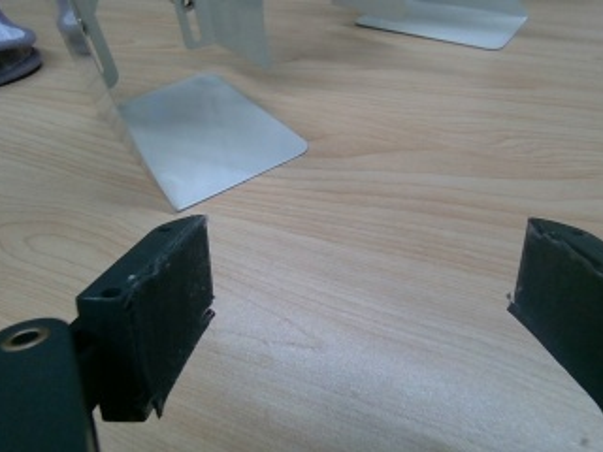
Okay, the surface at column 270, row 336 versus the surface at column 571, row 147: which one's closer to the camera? The surface at column 270, row 336
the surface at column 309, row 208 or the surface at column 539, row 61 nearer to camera The surface at column 309, row 208
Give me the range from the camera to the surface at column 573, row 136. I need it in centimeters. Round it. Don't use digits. Twenty-two centimetres
